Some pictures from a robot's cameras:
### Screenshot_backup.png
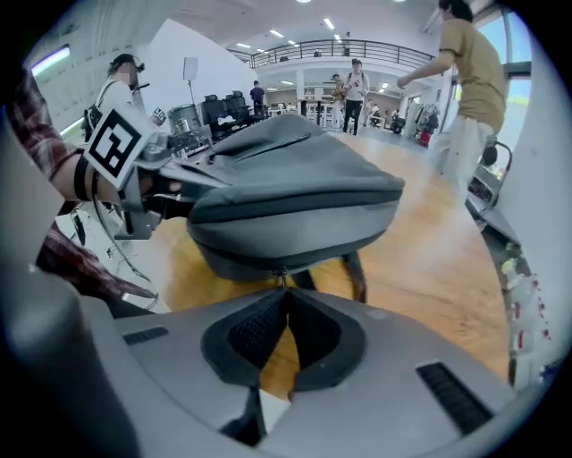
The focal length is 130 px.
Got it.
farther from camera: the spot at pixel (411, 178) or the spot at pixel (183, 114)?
The farther one is the spot at pixel (183, 114).
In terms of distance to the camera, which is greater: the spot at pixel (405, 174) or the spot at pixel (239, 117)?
The spot at pixel (239, 117), it's more distant.
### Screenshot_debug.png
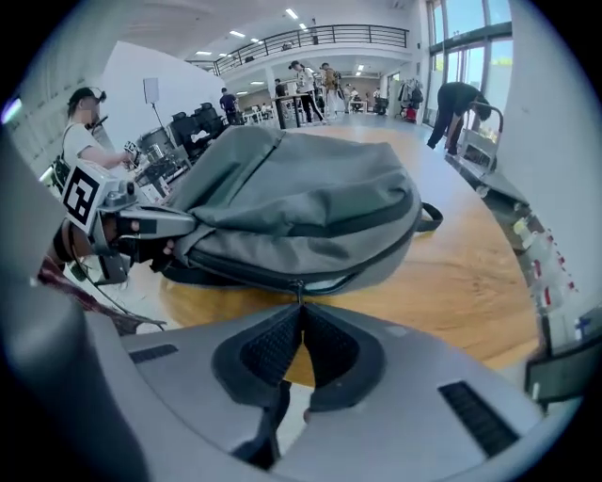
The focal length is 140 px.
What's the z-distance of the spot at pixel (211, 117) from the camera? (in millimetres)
Depth: 2183 mm.
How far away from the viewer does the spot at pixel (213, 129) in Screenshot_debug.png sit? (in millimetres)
About 2253 mm.
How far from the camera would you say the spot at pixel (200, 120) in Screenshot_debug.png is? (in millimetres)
Maybe 2097 mm.
